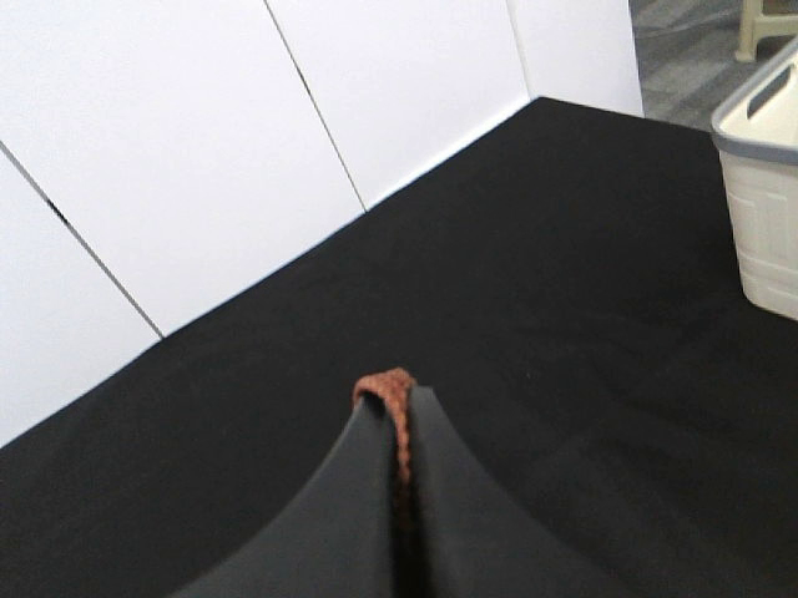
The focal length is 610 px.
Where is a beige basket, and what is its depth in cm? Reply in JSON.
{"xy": [761, 187], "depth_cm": 55.2}
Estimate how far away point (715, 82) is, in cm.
225.8
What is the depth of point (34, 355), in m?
0.900
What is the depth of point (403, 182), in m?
1.116
